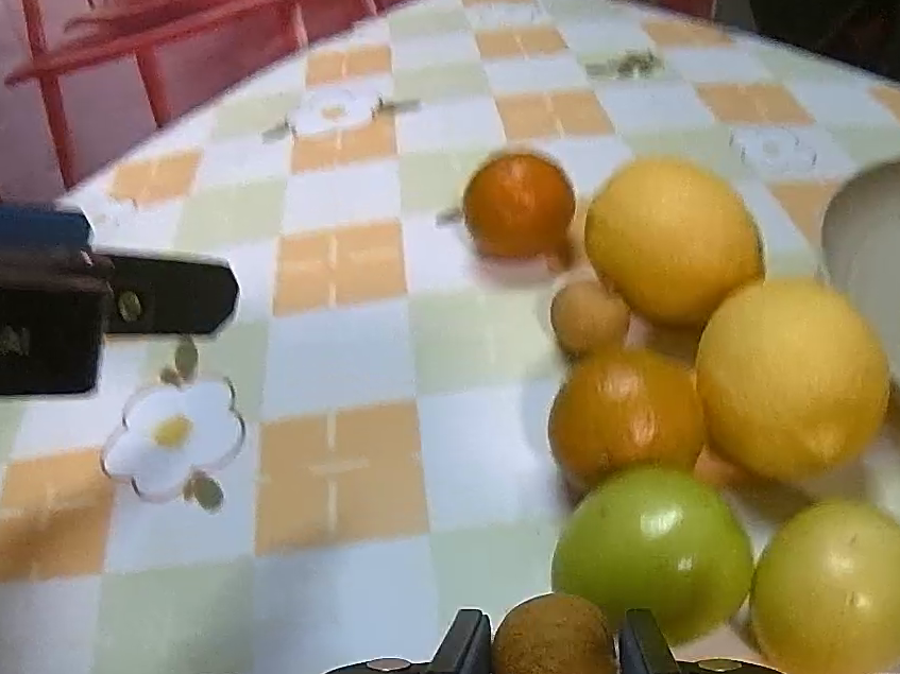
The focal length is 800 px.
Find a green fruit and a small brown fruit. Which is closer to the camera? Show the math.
Green fruit: at (652, 554), depth: about 17.9 cm
Small brown fruit: at (557, 662), depth: about 13.2 cm
Compare the depths: 13.2 < 17.9
Answer: small brown fruit
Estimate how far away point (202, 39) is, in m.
0.776
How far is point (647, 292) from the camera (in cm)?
25.8
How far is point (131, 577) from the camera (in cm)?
22.3
